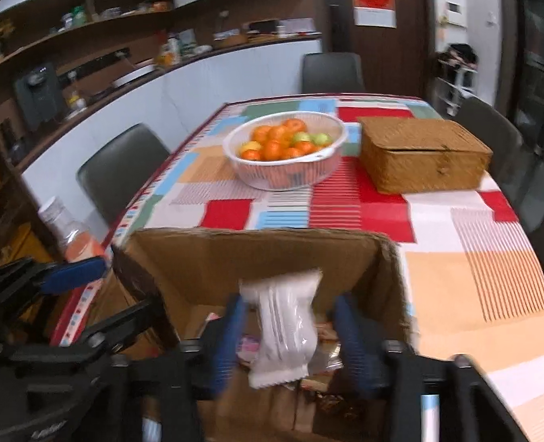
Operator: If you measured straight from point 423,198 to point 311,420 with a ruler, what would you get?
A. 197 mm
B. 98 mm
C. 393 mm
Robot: C.
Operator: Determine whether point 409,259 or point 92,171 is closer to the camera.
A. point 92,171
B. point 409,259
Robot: B.
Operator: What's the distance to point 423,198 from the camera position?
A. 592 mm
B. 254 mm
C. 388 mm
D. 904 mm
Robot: C.
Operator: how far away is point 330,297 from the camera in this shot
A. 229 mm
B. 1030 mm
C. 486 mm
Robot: A.
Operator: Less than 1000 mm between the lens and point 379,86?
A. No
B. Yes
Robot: A.
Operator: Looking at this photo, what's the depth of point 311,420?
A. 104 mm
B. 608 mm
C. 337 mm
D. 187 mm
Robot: D.
